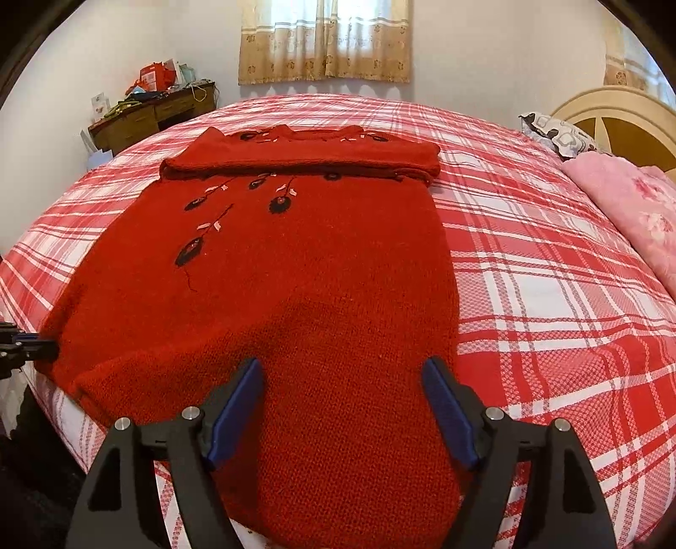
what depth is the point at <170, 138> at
~52.3 cm
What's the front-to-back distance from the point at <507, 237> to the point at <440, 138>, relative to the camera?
~26.6 cm
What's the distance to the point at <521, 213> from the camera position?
~24.4 cm
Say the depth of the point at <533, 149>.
~57.5 cm
